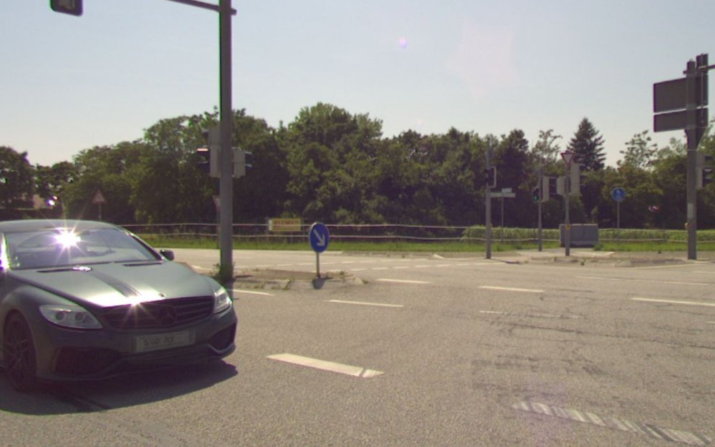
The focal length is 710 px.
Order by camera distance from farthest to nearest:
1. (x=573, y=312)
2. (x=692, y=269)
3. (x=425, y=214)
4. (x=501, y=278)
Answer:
(x=425, y=214) > (x=692, y=269) > (x=501, y=278) > (x=573, y=312)

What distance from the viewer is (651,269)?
17426 mm

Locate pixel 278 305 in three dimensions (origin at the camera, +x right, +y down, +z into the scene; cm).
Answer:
(-124, 127, 1167)

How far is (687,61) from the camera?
22039 millimetres

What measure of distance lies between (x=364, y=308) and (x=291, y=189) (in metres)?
69.7

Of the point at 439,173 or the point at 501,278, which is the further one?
the point at 439,173

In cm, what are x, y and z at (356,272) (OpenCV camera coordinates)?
(0, 117, 1761)

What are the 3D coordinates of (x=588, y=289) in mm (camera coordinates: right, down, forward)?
(4186, 1157, 12593)

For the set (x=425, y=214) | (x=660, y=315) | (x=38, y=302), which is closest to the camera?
(x=38, y=302)

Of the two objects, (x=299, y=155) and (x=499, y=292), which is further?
(x=299, y=155)

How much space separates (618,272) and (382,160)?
6059 centimetres

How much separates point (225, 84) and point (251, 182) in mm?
64539

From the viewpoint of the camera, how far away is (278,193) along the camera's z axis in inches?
3131

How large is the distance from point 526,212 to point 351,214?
19.5 meters

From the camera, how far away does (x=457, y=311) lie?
403 inches

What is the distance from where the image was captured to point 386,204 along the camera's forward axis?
7266cm

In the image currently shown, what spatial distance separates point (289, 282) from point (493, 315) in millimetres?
5354

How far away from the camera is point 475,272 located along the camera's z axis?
16863 mm

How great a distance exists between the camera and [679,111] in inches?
895

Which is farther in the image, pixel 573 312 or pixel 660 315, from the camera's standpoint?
pixel 573 312

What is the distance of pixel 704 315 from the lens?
919cm

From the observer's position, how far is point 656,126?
2349 centimetres

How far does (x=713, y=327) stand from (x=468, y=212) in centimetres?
6579
